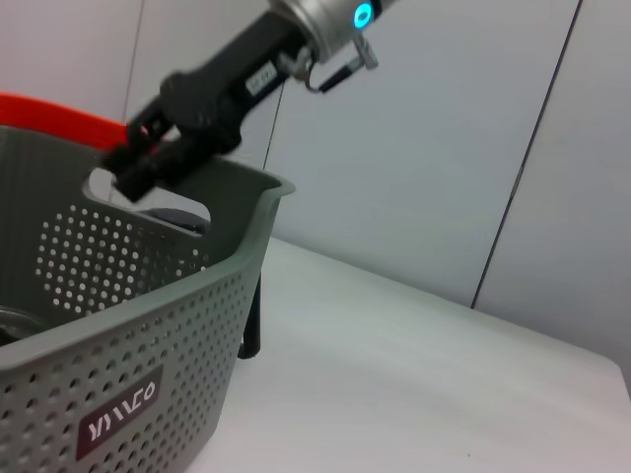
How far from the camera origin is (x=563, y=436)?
1.925 feet

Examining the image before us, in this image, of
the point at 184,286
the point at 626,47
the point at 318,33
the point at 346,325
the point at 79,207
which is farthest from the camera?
the point at 626,47

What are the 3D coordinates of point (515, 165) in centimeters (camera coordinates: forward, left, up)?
(87.2, -29.8, 10.9)

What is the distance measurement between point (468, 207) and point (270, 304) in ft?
1.198

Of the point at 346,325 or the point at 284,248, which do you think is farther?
the point at 284,248

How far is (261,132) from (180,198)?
222mm

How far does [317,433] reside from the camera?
0.480 metres

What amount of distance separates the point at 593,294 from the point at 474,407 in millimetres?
379

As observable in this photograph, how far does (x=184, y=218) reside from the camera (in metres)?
0.524

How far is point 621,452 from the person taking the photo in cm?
58.7

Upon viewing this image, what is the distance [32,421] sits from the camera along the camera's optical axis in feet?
0.710

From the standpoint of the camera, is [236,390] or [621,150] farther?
[621,150]

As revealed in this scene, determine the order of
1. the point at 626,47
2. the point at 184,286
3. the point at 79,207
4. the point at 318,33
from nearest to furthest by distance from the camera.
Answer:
the point at 184,286 → the point at 318,33 → the point at 79,207 → the point at 626,47

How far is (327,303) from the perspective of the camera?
76.2 cm

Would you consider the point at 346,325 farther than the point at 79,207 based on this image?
Yes

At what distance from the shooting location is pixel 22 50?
48.8 centimetres

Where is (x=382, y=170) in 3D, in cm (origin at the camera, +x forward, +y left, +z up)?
(93.5, -11.4, 10.9)

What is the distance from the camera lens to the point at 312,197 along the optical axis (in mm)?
981

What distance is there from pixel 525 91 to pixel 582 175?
14.3cm

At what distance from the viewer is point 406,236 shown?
93.9cm

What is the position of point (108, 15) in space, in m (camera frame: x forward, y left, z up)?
(0.561, 0.185, 0.209)

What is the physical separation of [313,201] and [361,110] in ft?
0.538

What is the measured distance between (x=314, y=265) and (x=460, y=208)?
0.779ft
